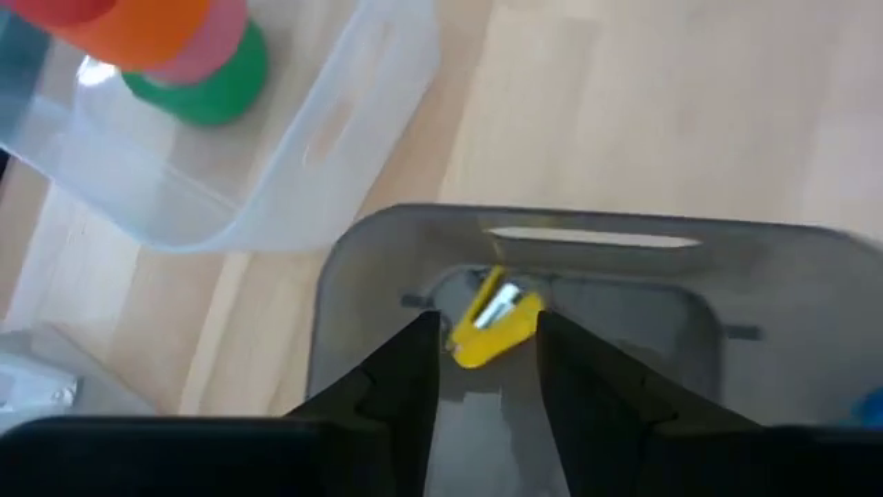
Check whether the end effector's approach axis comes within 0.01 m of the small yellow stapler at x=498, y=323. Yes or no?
No.
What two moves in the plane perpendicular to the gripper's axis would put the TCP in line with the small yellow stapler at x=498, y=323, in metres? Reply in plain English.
To line the gripper up with the small yellow stapler at x=498, y=323 in its own frame, it should move 0.010 m to the right and 0.030 m down.
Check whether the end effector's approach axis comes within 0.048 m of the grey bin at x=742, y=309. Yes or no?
No.
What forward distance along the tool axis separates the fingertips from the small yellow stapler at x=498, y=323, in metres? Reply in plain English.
The small yellow stapler at x=498, y=323 lies ahead of the gripper tips, along the gripper axis, by 0.057 m.
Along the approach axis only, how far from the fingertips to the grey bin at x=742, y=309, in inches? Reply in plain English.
The forward distance from the fingertips along the gripper's pointing direction to the grey bin at x=742, y=309 is 2.3 in.
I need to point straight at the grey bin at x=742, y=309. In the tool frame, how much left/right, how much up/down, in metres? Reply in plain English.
In the gripper frame, pointing the fingers straight at the grey bin at x=742, y=309 calls for a shift of 0.106 m to the right and 0.025 m down.
